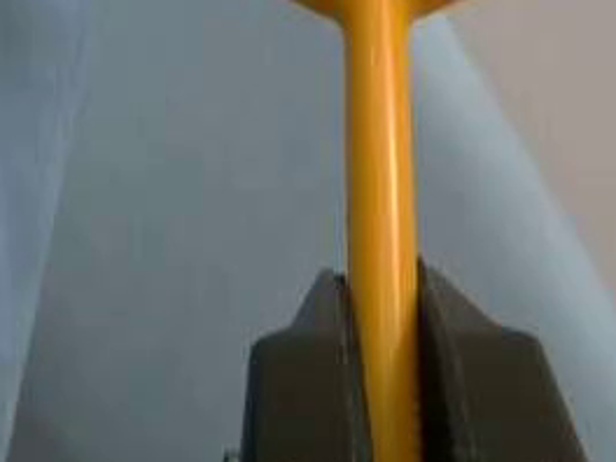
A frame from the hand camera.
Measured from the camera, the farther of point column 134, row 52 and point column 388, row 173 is point column 134, row 52.
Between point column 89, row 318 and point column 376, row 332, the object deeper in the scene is point column 89, row 318.
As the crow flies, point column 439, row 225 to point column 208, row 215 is 164 millimetres.
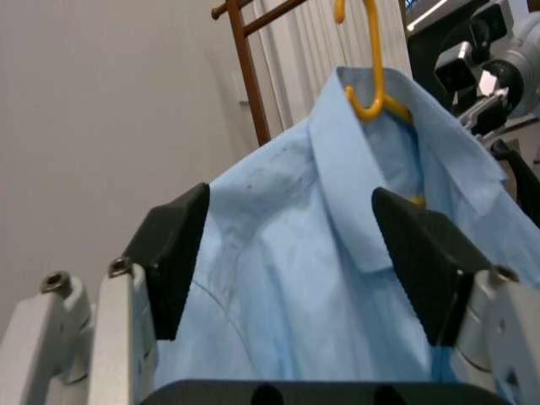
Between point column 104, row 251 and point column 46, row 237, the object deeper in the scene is point column 104, row 251.
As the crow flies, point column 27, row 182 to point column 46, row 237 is 76 millimetres.
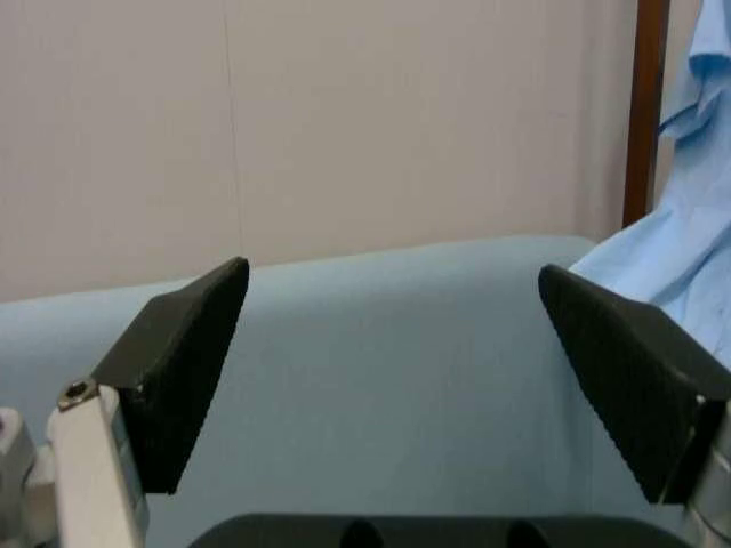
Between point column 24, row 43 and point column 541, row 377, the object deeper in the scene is point column 541, row 377.
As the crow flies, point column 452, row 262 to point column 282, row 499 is 367 millimetres.
